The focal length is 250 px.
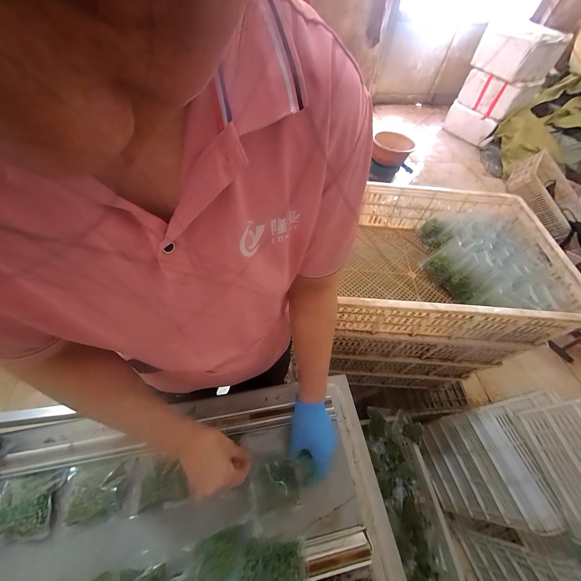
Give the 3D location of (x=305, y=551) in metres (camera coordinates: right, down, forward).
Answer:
(0.025, 0.422, 0.405)

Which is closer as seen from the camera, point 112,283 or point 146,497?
point 112,283

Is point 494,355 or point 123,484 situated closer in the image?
point 123,484

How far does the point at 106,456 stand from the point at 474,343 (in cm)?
90.5

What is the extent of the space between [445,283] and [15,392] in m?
2.11

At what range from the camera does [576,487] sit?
66.2cm

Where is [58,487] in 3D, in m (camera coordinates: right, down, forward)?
(-0.407, 0.345, 0.439)

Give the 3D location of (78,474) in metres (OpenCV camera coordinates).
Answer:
(-0.372, 0.323, 0.439)

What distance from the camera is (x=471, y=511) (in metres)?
0.94

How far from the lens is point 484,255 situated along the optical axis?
27.30 inches

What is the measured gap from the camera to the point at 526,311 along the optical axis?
0.54 meters

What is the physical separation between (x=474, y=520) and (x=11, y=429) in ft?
4.70

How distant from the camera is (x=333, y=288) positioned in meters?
0.42

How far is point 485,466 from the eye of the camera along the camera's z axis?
84.9 cm

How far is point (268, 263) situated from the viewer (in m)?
0.28

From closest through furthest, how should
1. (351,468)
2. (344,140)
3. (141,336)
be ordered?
(344,140) < (141,336) < (351,468)

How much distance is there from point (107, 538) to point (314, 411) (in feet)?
1.31

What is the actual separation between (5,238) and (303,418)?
17.44 inches

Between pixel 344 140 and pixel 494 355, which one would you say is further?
pixel 494 355

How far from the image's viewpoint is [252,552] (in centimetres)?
38.4

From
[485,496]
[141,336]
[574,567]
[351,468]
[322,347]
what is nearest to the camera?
[141,336]

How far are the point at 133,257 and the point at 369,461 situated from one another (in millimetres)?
569

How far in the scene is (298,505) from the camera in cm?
44.9
